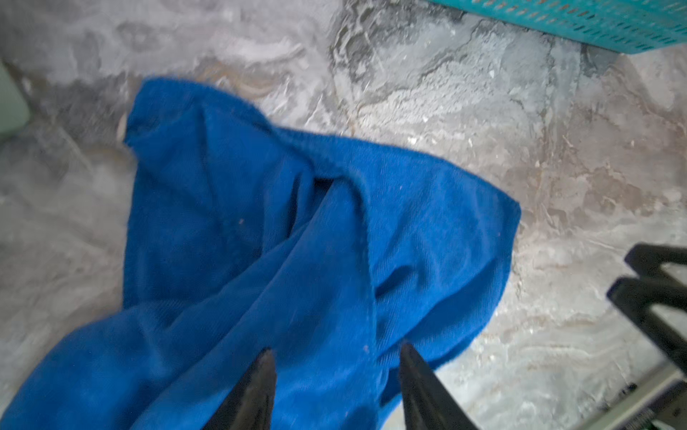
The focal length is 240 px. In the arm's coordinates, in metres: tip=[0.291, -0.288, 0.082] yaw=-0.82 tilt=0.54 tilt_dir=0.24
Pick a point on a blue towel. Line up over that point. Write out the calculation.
Blue towel: pixel (282, 242)
Spot straight below the gripper: (303, 303)
Offset right in the picture ≈ -0.015 m
Offset up in the picture ≈ 0.040 m
Picture right, in the arm's axes = (cos(yaw), sin(yaw)) = (cos(-0.82), sin(-0.82)) = (0.682, -0.731)
Picture up, in the arm's axes = (-sin(yaw), cos(yaw)) = (0.731, 0.682)
Move = offset right * picture right + offset up * picture up = -0.015 * (0.682, -0.731) + 0.040 * (0.731, 0.682) = (0.019, 0.038) m
Target = tip + move = (0.291, -0.288) + (0.019, 0.038) = (0.310, -0.250) m
Distance to move = sqrt(0.019^2 + 0.038^2) = 0.042 m
Lined up before moving (within 0.02 m)? 0.042 >= 0.02, so no
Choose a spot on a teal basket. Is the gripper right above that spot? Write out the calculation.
Teal basket: pixel (621, 32)
Spot straight below the gripper: (303, 303)
Offset right in the picture ≈ 0.270 m
Offset up in the picture ≈ 0.203 m
Picture right, in the arm's axes = (cos(yaw), sin(yaw)) = (cos(-0.82), sin(-0.82)) = (0.682, -0.731)
Picture up, in the arm's axes = (-sin(yaw), cos(yaw)) = (0.731, 0.682)
Move = offset right * picture right + offset up * picture up = 0.270 * (0.682, -0.731) + 0.203 * (0.731, 0.682) = (0.333, -0.059) m
Target = tip + move = (0.291, -0.288) + (0.333, -0.059) = (0.624, -0.347) m
Distance to move = sqrt(0.333^2 + (-0.059)^2) = 0.338 m
Lined up (within 0.02 m)? 0.338 >= 0.02, so no
